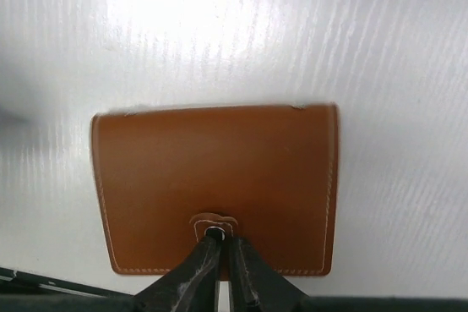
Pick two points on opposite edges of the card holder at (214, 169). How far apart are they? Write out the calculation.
Actual size ≈ 10.2 cm
Opposite edges: (97, 190), (336, 190)
Size in the image = 336 − 97 = 239 px
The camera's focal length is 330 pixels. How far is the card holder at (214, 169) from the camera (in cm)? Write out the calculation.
Distance from the camera = focal length × actual size / size in the image = 330 × 10.2 / 239 = 14.1 cm
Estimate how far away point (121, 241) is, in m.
0.151
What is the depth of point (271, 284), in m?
0.085
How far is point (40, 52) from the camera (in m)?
0.143
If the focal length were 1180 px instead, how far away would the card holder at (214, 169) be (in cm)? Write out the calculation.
Distance from the camera = focal length × actual size / size in the image = 1180 × 10.2 / 239 = 50.4 cm
